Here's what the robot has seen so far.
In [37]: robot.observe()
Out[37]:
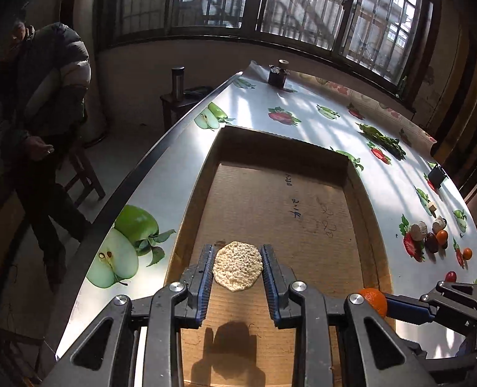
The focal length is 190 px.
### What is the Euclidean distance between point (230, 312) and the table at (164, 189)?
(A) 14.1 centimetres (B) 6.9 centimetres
A

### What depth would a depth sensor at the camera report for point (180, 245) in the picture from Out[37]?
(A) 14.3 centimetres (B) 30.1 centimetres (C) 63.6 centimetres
A

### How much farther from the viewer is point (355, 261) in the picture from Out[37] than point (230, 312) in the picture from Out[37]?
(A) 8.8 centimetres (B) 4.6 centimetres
B

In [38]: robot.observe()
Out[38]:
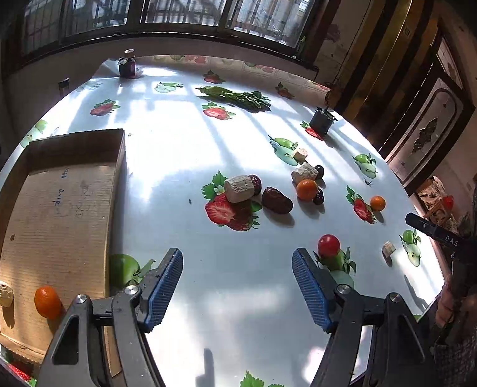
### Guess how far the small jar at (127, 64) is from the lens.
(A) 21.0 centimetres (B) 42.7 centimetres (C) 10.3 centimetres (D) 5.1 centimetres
B

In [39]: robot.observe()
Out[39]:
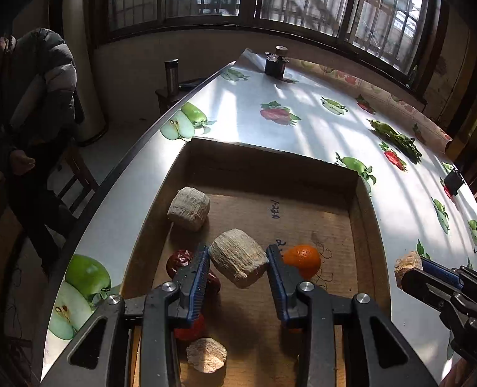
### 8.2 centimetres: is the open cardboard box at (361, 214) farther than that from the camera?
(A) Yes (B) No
A

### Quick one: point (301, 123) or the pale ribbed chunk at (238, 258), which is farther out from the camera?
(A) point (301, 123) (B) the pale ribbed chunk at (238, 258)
A

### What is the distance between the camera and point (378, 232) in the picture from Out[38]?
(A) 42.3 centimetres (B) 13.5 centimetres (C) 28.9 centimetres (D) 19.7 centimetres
C

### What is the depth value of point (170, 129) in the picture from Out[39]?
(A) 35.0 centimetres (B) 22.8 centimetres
B

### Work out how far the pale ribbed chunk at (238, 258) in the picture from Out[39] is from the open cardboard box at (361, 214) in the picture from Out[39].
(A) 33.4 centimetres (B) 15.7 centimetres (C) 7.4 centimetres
B

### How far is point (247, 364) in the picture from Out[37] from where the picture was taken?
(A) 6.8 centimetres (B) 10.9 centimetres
B

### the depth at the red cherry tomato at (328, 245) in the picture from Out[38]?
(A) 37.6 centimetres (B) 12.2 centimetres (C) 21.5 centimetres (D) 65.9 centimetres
C

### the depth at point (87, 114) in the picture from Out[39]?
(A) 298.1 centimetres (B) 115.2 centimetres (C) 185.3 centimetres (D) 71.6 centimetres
B

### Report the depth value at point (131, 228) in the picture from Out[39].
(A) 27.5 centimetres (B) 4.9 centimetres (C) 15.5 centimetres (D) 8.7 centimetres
C

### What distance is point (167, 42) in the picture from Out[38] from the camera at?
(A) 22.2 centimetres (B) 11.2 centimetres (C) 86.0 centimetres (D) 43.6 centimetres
C

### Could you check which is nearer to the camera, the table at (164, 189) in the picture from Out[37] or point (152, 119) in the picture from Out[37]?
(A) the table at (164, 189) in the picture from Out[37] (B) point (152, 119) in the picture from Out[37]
A

